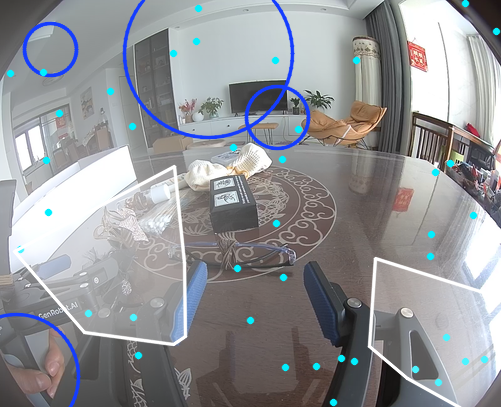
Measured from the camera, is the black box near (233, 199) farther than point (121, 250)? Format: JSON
{"estimate": true}
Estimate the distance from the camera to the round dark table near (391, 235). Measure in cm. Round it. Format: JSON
{"estimate_cm": 21}
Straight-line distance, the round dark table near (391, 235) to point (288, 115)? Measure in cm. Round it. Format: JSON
{"estimate_cm": 277}
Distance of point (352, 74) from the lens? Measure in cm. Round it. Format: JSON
{"estimate_cm": 206}
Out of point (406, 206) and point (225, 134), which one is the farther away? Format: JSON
{"estimate": "point (225, 134)"}
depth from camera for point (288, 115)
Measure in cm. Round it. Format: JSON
{"estimate_cm": 253}
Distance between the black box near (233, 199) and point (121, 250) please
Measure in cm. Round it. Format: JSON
{"estimate_cm": 15}
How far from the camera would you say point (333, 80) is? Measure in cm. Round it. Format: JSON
{"estimate_cm": 220}
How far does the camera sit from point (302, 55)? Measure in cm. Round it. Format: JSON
{"estimate_cm": 208}
